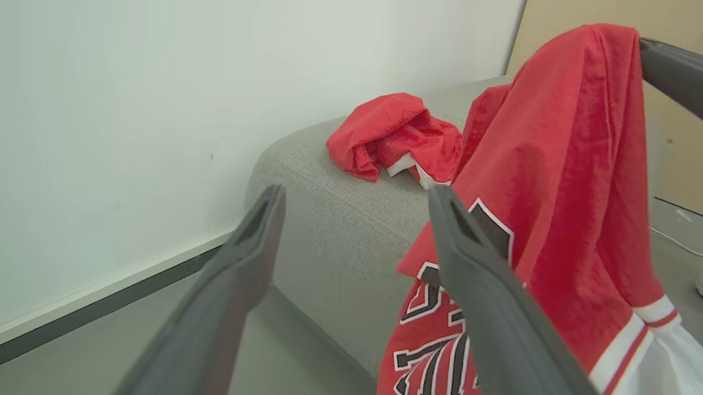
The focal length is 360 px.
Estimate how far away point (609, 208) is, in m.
0.212
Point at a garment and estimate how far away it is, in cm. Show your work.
Pixel: (391, 137)
Endpoints: (390, 174), (399, 93)
Apparent size = sqrt((399 - 390)^2 + (174 - 93)^2) = 81 px
Actual size: about 11.6 cm
Depth = focal length * actual size / apparent size = 360 * 11.6 / 81 = 51.6 cm
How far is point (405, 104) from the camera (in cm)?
49.5
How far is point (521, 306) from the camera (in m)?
0.071
